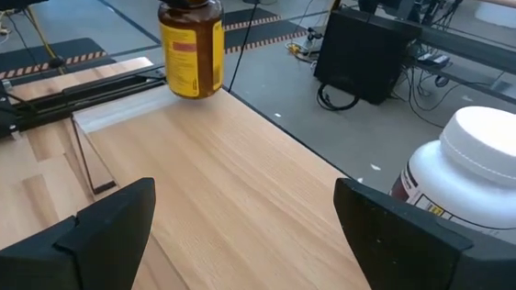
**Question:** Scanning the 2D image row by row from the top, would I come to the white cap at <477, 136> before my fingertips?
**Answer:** Yes.

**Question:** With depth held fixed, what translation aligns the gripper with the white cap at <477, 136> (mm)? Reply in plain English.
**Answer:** Roughly 127 millimetres right and 1 millimetre up.

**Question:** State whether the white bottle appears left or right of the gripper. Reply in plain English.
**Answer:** It's right for the white bottle.

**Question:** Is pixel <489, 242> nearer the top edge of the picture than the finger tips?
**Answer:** No.

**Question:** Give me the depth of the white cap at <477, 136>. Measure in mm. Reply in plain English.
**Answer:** Approximately 157 millimetres.

